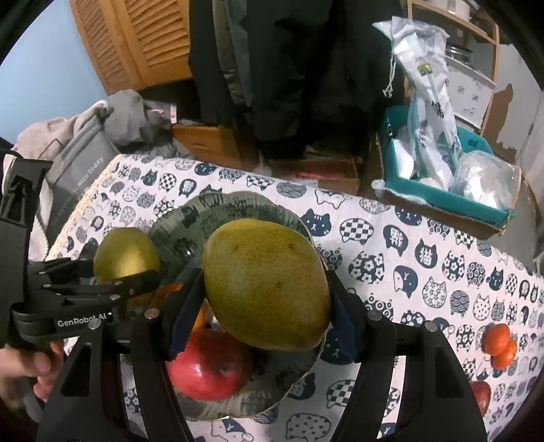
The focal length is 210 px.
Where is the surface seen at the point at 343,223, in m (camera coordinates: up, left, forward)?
(-0.005, -0.097, 0.238)

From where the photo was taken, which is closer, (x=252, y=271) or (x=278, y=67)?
(x=252, y=271)

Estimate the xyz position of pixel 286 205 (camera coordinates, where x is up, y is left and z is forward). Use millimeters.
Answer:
(19, -30, 268)

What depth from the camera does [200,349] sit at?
0.141 meters

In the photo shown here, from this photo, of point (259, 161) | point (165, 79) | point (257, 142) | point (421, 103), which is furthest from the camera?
point (259, 161)

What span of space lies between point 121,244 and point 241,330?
0.137 metres

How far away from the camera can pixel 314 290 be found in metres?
0.089

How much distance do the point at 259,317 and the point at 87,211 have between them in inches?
18.56

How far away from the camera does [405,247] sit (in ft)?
0.663

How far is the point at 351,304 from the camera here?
0.081 meters

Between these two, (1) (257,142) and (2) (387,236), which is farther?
(1) (257,142)

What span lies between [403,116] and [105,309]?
0.610m

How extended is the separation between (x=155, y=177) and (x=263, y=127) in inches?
9.75

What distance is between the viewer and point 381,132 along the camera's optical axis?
0.384 meters

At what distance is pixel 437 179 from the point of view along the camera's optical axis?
0.995 ft

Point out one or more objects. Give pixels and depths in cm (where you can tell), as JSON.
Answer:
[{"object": "wooden shelf", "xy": [476, 30]}, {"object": "pale blue wall", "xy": [44, 68]}, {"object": "teal box", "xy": [442, 197], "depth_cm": 27.0}, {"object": "grey fabric bag", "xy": [78, 163]}, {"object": "table", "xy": [390, 245], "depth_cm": 20.3}, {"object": "wooden louvred door", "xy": [135, 40]}]

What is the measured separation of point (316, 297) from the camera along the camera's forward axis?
0.088m

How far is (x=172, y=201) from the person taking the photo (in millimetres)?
321
